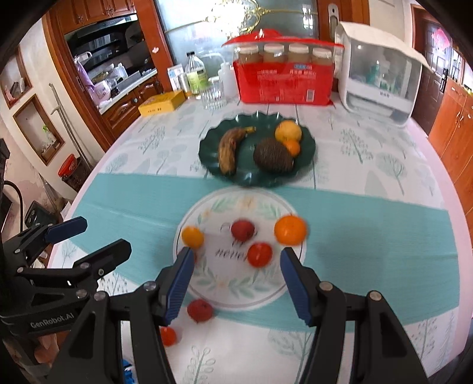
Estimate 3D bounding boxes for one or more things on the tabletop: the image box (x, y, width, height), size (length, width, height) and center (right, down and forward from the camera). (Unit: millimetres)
1. red tomato: [187, 299, 26, 24]; [29, 29, 27]; [-44, 153, 193] mm
2. red tomato: [247, 243, 26, 25]; [31, 30, 26]; [32, 86, 230] mm
3. red tomato: [231, 219, 24, 23]; [31, 25, 31]; [10, 59, 253] mm

